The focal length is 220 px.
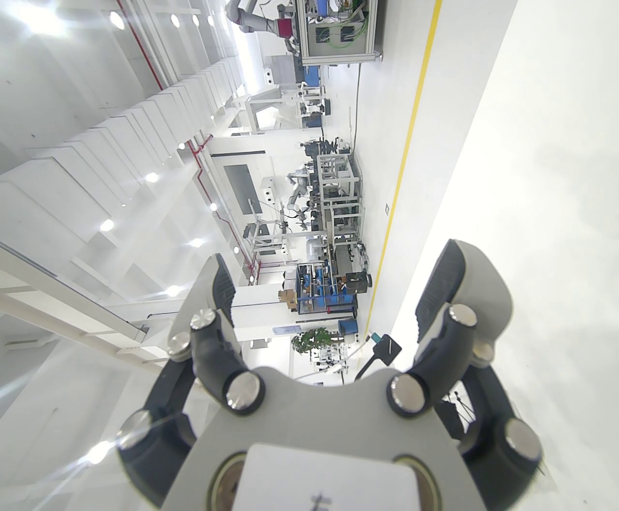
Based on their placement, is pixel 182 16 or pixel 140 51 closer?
pixel 140 51

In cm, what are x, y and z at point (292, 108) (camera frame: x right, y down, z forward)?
(-105.5, -388.6, 639.2)

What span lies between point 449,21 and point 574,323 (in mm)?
1874

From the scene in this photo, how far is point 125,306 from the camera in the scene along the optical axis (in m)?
4.688

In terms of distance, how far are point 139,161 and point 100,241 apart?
1752 millimetres

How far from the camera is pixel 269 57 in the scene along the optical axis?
5772 millimetres

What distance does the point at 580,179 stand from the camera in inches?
7.27

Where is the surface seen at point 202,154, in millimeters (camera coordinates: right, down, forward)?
(-3674, -2481, 6269)

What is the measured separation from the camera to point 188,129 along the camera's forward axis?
15.790 feet

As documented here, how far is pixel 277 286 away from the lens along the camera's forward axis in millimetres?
6203

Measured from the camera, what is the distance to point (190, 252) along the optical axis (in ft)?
20.181

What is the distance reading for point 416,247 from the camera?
2.036 metres

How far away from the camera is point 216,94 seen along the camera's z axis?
18.025ft

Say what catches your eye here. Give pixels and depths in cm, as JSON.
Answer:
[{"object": "white desk", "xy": [556, 145], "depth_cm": 20.1}]

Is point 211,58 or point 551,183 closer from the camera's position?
point 551,183

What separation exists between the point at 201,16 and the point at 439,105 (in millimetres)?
7244

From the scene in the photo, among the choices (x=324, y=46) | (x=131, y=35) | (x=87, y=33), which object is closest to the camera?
(x=324, y=46)

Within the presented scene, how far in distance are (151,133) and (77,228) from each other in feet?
6.786
